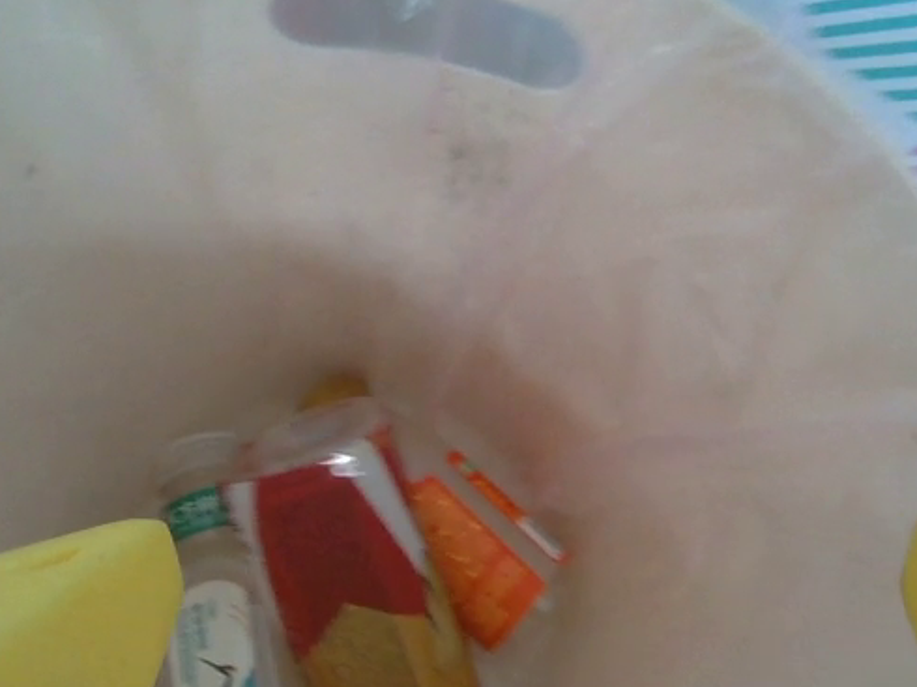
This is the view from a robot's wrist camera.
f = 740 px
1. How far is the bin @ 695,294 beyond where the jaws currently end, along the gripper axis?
0.145 meters.
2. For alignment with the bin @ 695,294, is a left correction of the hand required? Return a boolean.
False
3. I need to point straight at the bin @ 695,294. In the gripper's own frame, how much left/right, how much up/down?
0.052 meters to the right, 0.037 meters down.
